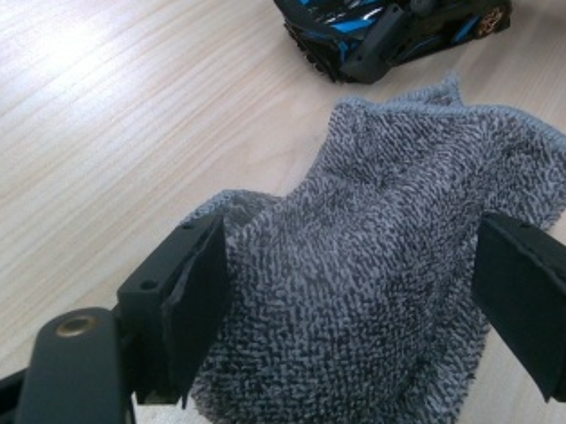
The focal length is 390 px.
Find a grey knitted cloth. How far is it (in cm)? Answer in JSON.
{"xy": [348, 345], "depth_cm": 10.7}
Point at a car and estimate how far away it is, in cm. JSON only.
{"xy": [359, 36], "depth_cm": 19.2}
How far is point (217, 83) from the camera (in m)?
0.21
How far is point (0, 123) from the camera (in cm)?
19.0
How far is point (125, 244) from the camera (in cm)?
16.3
